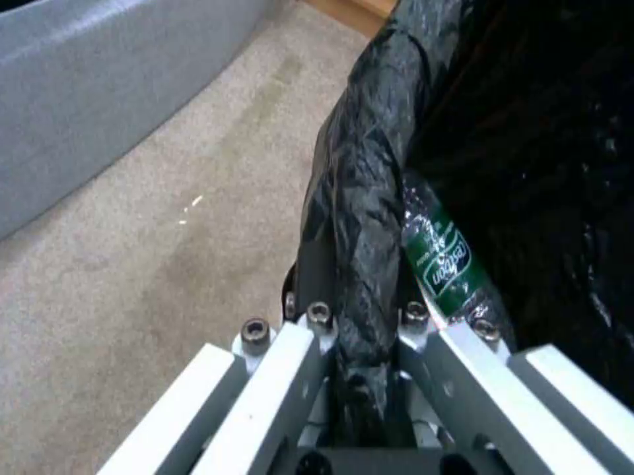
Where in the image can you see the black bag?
[370,198]

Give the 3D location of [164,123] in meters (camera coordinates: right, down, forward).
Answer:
(-0.265, -0.150, 0.559)

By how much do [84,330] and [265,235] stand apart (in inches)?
9.92

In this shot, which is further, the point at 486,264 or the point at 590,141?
the point at 486,264

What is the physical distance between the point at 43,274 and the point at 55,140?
12.8cm

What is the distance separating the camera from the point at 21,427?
0.335 metres

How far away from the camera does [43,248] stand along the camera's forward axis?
0.420 metres

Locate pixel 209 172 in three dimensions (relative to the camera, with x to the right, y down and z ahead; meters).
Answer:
(-0.179, -0.083, 0.538)

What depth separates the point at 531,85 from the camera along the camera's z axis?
19.9 centimetres

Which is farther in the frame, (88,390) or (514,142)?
(88,390)

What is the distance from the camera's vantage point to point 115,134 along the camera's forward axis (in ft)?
1.559

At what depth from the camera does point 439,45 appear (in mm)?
133

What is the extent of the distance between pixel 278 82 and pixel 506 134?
1.803ft

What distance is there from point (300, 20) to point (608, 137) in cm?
76.4

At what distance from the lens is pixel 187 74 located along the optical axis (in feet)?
1.818

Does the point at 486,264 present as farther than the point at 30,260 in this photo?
No

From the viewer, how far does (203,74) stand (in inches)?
23.50

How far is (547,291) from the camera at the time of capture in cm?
21.5
